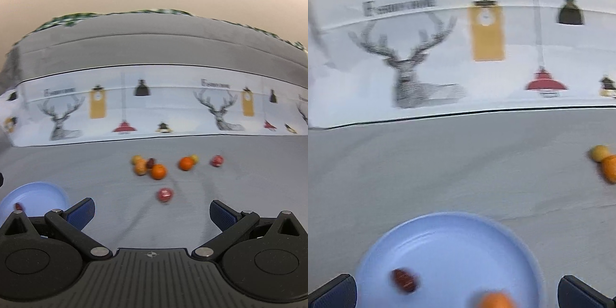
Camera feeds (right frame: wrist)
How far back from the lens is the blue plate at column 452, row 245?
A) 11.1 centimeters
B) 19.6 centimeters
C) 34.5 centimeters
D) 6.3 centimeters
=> C
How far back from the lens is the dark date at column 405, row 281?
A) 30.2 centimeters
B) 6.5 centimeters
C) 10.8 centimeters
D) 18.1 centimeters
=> A
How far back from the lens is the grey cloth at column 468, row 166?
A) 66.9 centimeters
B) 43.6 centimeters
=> B
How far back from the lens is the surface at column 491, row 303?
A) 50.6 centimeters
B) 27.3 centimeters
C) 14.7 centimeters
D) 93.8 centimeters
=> B
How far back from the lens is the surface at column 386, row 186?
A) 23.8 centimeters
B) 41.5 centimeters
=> B
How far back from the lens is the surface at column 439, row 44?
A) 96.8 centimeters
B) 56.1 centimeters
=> B
